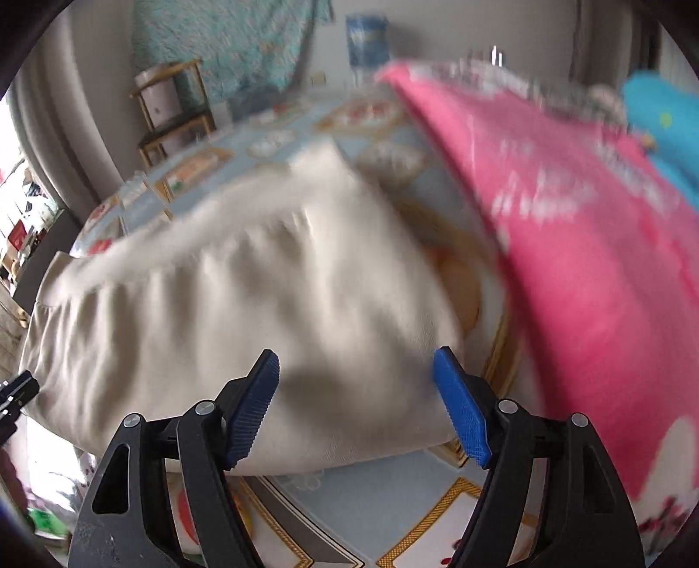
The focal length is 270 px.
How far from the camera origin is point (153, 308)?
14.3cm

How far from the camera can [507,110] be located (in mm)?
310

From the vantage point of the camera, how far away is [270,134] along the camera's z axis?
34.8 centimetres

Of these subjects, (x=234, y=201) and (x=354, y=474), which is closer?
(x=354, y=474)

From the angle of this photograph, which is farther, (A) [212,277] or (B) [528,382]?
(A) [212,277]

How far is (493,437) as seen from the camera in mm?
61

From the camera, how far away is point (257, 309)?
13.8cm

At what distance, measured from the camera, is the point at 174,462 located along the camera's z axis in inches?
3.42

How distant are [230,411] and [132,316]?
14.3cm

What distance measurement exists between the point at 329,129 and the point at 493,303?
11.43 inches

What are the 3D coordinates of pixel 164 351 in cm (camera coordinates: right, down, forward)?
(-11.9, 4.0, 13.0)

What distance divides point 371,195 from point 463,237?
0.223ft

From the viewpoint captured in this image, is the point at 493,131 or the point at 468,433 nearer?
the point at 468,433

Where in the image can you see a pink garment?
(590, 271)

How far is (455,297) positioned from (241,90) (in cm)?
180.3

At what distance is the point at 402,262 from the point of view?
12.3 cm

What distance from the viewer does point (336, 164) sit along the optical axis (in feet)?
0.576

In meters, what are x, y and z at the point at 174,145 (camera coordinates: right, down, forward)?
(-1.149, -0.884, 1.218)
